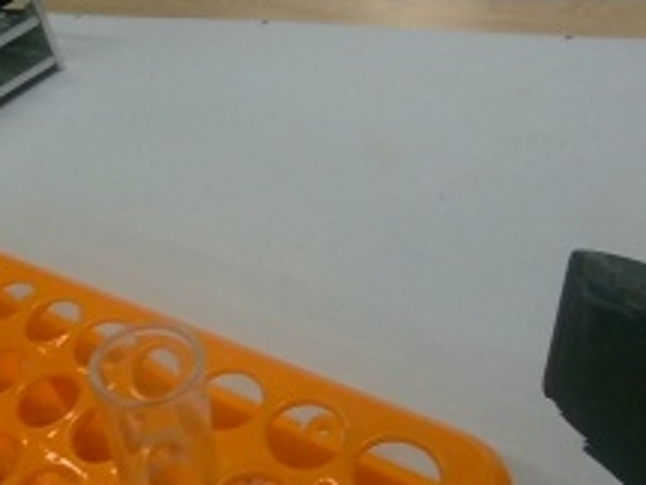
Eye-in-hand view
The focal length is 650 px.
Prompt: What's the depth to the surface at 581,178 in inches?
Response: 11.5 inches

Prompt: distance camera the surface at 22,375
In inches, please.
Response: 6.7 inches

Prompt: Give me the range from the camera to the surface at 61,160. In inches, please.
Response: 14.3 inches

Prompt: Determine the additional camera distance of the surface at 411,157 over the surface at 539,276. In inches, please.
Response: 2.8 inches

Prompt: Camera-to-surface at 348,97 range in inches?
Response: 14.8 inches

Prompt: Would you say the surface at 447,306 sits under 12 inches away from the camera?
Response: yes

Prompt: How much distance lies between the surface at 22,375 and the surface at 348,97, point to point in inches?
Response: 10.1 inches

